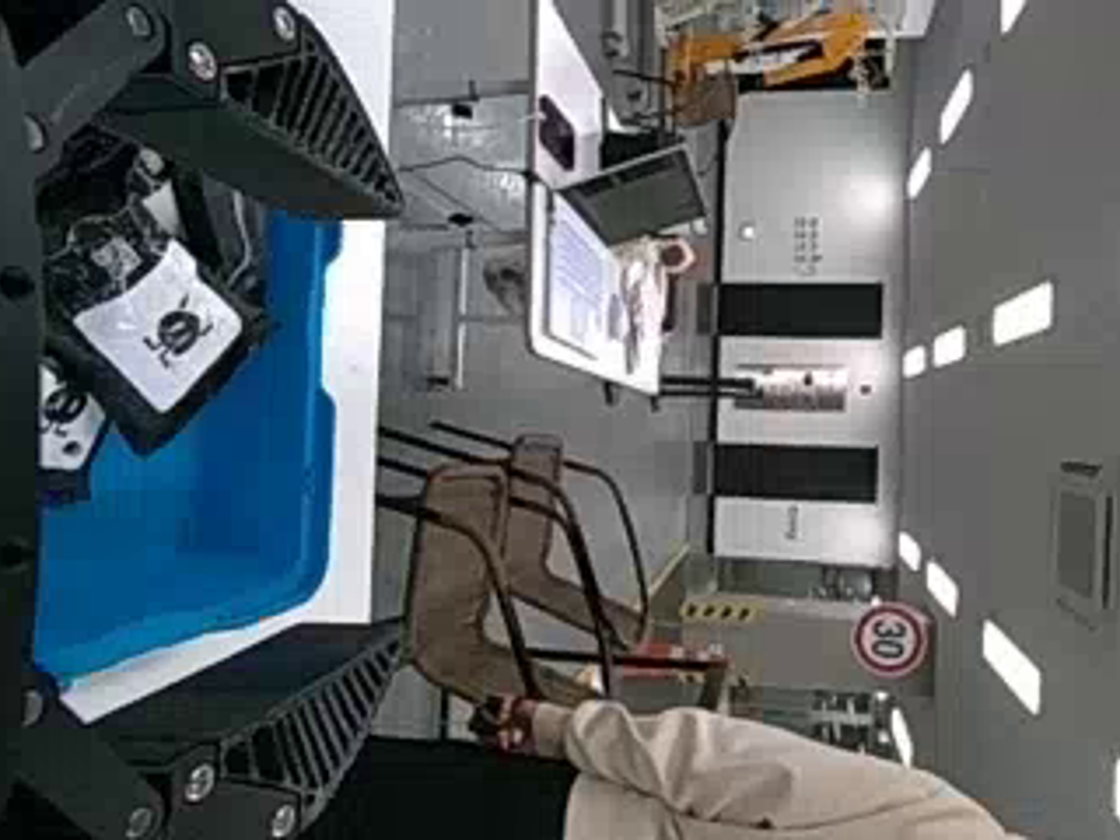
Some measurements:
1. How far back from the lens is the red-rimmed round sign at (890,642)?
479.0 centimeters
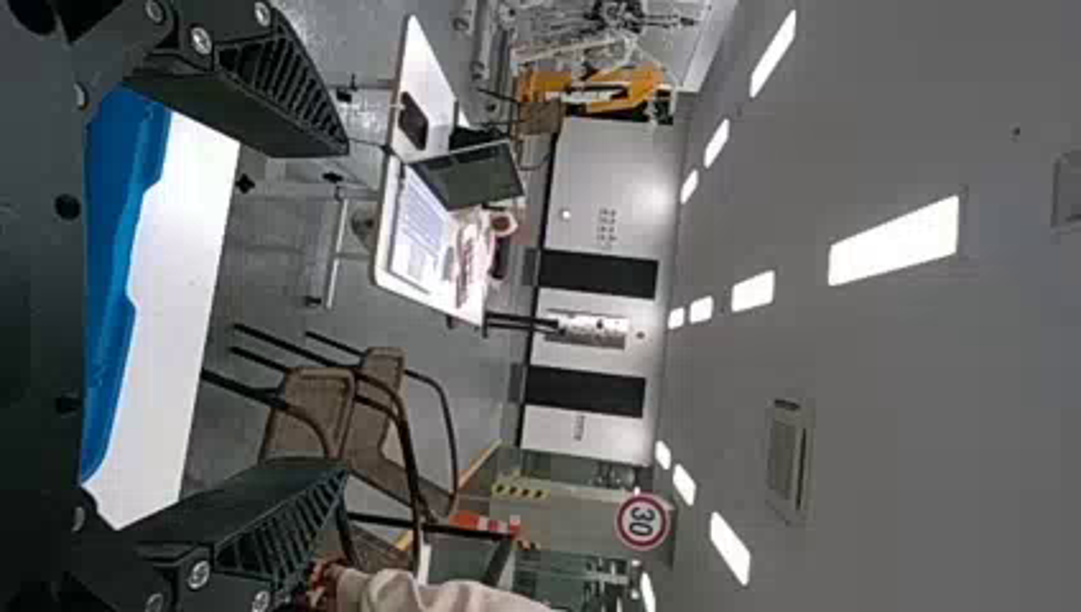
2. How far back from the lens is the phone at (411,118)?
120.8 centimeters
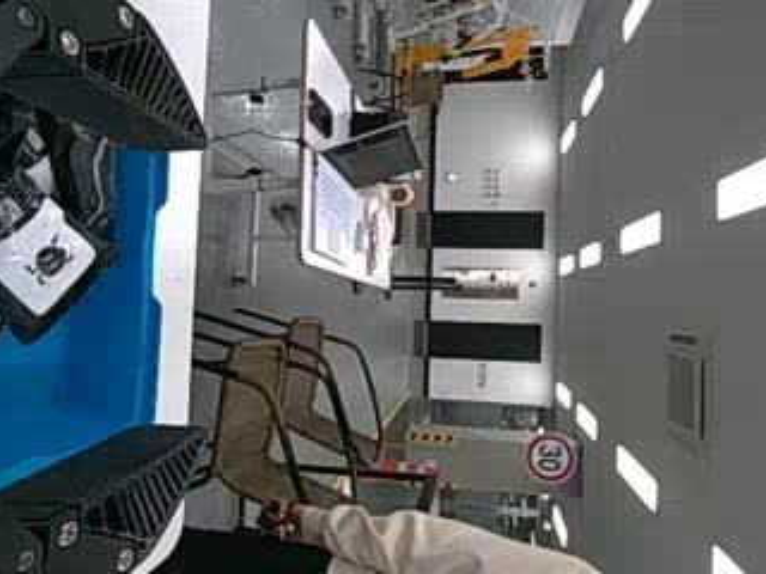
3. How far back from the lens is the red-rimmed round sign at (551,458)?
470.8 centimeters
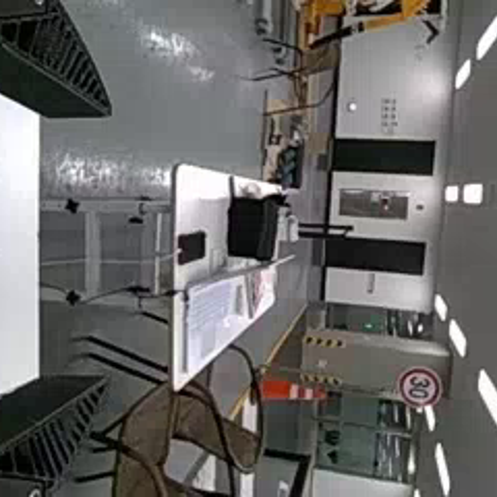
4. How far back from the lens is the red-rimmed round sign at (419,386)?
477.5 centimeters
